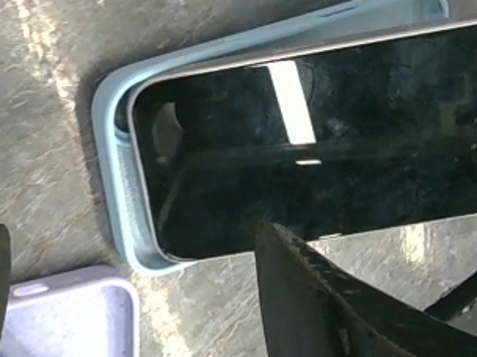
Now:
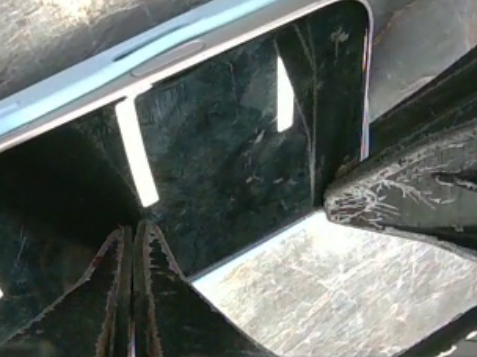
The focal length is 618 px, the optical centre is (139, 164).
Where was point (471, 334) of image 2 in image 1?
out of view
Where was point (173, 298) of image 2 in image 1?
on the gripper
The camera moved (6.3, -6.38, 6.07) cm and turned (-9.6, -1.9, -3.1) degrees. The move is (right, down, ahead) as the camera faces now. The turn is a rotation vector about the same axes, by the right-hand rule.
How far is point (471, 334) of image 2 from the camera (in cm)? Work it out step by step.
Match in image 1: out of view, so can't triangulate
Estimated depth ~ 29.2 cm
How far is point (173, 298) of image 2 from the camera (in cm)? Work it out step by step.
Match in image 1: it moves with the camera, so can't triangulate
Estimated depth ~ 10.0 cm
